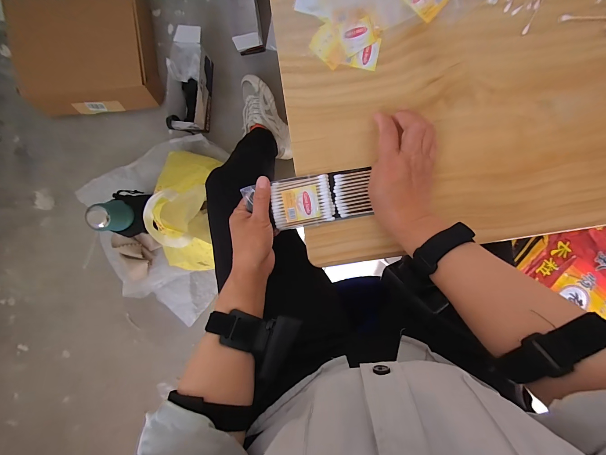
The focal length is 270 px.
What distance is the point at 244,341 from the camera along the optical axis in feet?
0.937

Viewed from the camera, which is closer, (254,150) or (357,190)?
(357,190)

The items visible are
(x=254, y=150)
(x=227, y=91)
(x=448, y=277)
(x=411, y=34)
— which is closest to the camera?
(x=448, y=277)

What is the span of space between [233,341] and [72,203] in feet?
3.209

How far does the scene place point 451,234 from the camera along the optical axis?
274 mm

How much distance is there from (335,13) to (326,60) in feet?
0.172

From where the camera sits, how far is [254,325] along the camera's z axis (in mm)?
297

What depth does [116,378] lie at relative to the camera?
39.25 inches

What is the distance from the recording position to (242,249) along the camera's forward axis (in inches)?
12.41

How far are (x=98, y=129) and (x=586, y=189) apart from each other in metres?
1.181

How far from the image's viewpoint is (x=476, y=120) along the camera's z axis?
34.2 cm

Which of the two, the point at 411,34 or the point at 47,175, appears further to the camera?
the point at 47,175

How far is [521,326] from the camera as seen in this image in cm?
20.2

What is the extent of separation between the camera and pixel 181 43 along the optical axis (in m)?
0.747

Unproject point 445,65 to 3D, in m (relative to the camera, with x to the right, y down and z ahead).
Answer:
(0.176, -0.199, 0.333)

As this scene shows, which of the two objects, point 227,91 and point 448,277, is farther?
point 227,91

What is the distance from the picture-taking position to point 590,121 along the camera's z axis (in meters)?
0.340

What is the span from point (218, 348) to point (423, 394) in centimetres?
19.0

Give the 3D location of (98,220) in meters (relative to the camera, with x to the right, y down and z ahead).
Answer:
(-0.479, -0.016, 0.635)

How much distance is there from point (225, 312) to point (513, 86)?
43.8 centimetres

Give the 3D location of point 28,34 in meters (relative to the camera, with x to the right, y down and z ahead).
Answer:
(-0.785, -0.553, 0.775)

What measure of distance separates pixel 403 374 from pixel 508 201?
0.279 metres

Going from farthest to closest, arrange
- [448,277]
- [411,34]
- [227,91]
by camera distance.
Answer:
[227,91] > [411,34] > [448,277]
